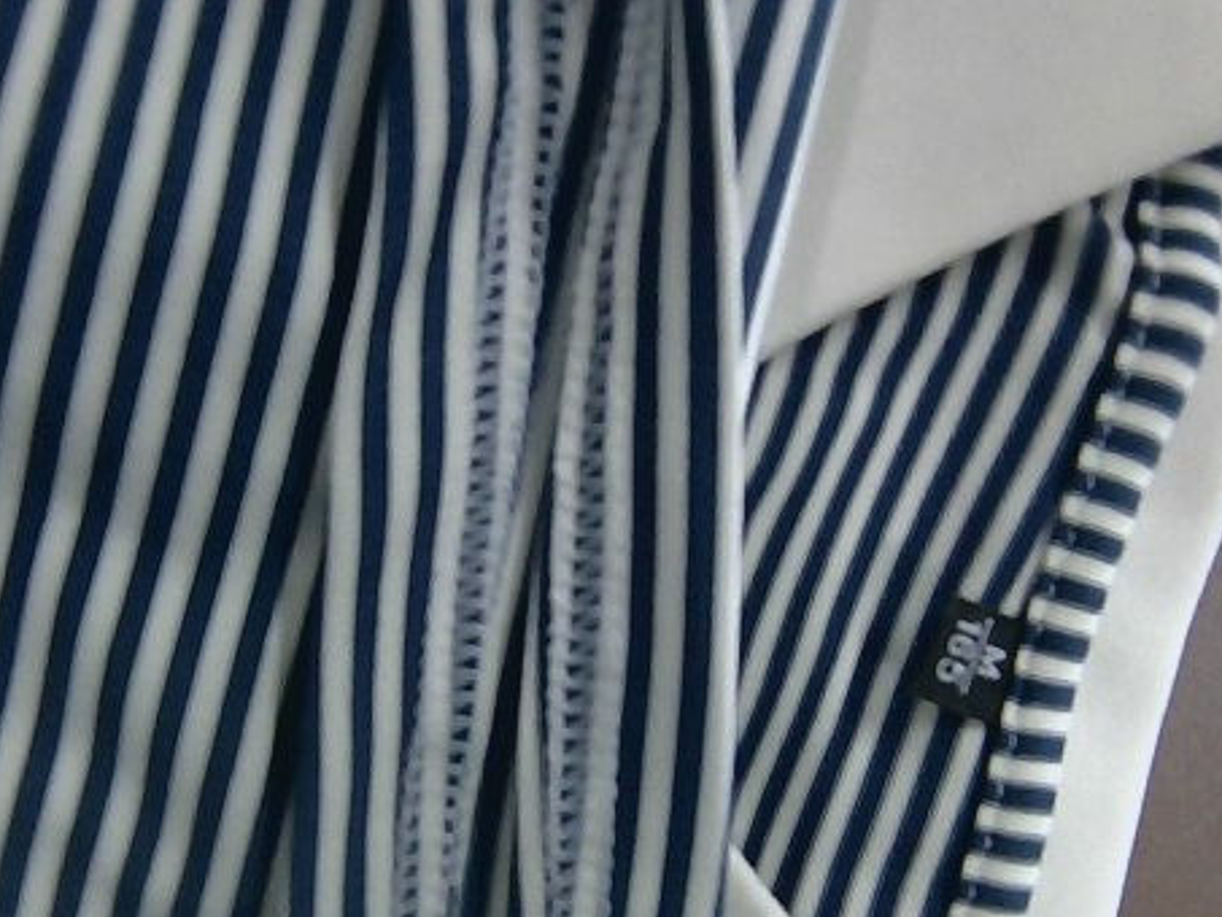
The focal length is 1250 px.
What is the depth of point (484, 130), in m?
0.127
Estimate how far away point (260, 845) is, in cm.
13.4
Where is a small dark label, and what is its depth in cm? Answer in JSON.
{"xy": [967, 667], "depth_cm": 15.6}
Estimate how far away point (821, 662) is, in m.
0.154
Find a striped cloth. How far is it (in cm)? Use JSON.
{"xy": [265, 559], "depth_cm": 13.1}
